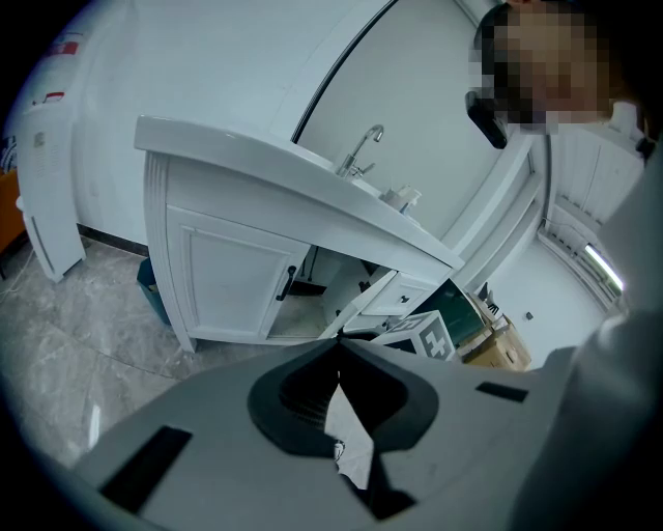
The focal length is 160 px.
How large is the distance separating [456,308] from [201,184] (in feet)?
3.575

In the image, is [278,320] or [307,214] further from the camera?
[278,320]

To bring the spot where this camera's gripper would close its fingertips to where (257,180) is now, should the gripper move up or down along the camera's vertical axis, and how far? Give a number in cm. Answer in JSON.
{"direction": "up", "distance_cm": 18.1}

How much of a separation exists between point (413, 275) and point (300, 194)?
44.8 centimetres

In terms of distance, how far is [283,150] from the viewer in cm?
17.2

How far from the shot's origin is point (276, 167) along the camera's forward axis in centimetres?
18.3

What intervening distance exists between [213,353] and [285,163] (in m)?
0.789

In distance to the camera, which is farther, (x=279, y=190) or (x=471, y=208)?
(x=471, y=208)

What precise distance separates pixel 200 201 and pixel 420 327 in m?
0.361

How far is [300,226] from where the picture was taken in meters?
0.285

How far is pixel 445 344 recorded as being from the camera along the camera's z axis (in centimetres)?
15.9

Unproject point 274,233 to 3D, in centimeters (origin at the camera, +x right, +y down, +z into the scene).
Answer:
(-11.4, -5.7, 28.2)

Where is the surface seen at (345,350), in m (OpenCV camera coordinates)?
(0.007, 0.057, 0.096)

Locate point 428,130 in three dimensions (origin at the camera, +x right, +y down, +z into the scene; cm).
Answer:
(58.5, -83.6, 70.6)

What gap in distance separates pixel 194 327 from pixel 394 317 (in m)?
0.854

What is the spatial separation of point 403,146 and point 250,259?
3.337 ft

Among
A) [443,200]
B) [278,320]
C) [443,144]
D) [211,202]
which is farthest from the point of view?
[443,200]

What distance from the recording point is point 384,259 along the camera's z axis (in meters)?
0.410

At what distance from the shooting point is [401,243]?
1.250 feet

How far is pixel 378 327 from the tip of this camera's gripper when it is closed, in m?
0.800

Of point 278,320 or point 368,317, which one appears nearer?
point 278,320

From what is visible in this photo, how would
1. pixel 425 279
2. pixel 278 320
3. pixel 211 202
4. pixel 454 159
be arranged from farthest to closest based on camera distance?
pixel 454 159 > pixel 278 320 > pixel 425 279 > pixel 211 202

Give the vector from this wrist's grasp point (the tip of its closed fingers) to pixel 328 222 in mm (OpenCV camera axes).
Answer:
(-19, -133, 184)

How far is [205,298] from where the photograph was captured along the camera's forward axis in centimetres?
33.4

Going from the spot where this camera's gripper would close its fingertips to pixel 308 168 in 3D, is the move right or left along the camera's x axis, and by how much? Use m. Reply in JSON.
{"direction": "left", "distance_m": 0.045}

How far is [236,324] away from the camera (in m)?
0.435

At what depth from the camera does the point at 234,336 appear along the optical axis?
470 mm
